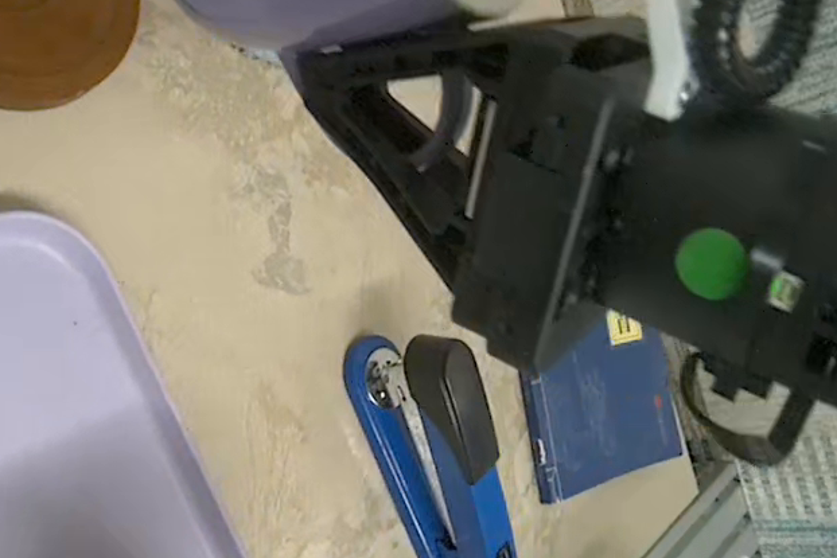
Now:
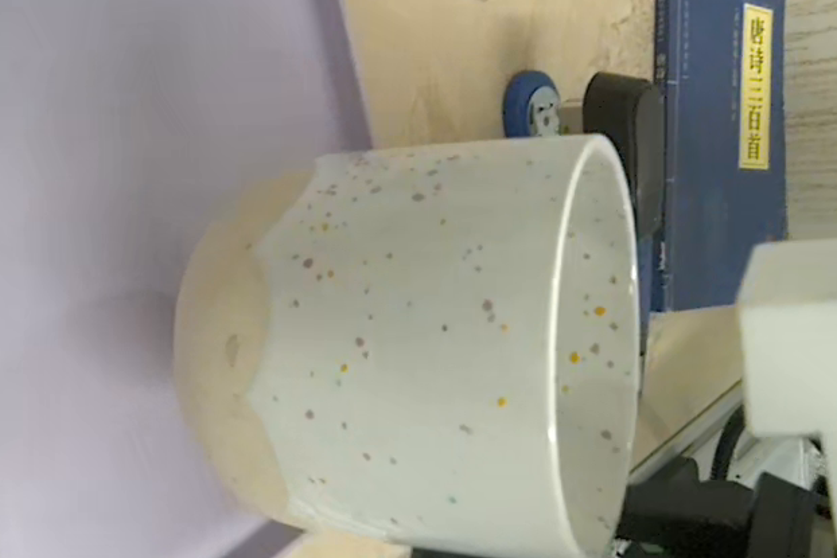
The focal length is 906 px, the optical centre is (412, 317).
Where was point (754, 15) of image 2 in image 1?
hidden
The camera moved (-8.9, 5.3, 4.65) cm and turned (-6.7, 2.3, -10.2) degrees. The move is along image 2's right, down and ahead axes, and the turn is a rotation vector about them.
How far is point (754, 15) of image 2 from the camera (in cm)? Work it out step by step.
Match in image 1: hidden, so can't triangulate
Depth ~ 53.9 cm
